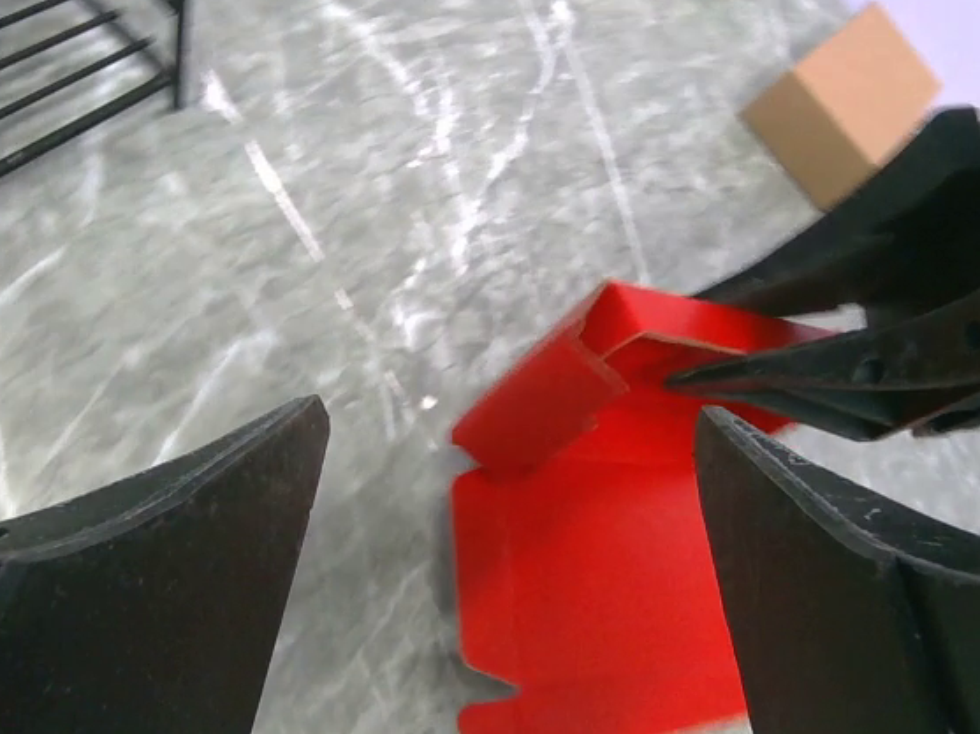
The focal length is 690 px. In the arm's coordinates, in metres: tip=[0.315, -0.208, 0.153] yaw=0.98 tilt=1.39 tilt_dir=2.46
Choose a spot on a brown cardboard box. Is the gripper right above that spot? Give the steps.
Brown cardboard box: at (847, 108)
Where the gripper would land: (347, 536)
Gap right in the image: about 0.280 m
Gap up in the image: about 0.302 m
Image right, in the arm's axes = (cos(yaw), sin(yaw)) = (cos(0.98), sin(0.98)) = (0.557, 0.830)
Image up, in the arm's axes = (-sin(yaw), cos(yaw)) = (-0.830, 0.557)
Move = gap right * image right + gap up * image up = 0.280 * (0.557, 0.830) + 0.302 * (-0.830, 0.557) = (-0.095, 0.401) m
Target = tip + move = (0.315, -0.208) + (-0.095, 0.401) = (0.220, 0.193) m
Length of the move = sqrt((-0.095)^2 + 0.401^2) = 0.412 m
Lined up (within 0.02 m)? 0.412 >= 0.02, so no
